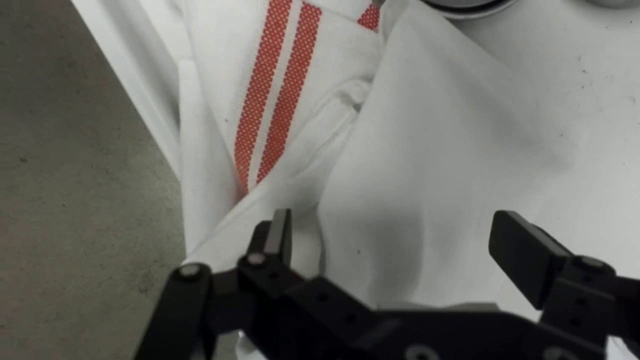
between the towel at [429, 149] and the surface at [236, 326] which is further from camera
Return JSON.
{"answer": "towel at [429, 149]"}
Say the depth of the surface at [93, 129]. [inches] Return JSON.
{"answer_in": 37.3}
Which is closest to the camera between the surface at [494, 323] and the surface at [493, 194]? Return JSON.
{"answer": "surface at [494, 323]"}
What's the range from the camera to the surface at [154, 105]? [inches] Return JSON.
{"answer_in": 7.5}
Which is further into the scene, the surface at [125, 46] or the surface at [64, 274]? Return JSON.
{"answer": "surface at [64, 274]"}
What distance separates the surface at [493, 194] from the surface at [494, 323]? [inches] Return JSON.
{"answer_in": 5.6}
